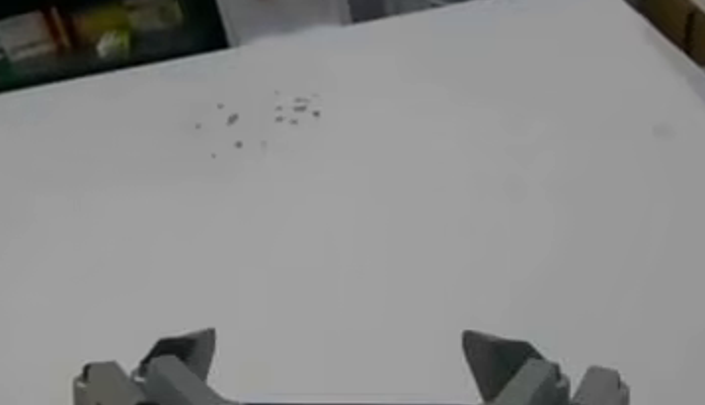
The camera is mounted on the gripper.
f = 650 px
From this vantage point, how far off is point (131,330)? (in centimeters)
33.8

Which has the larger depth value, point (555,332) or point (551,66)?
point (551,66)

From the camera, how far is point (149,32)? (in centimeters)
170.3

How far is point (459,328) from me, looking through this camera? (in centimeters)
30.7

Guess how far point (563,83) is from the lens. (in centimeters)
46.8

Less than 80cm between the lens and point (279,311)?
yes

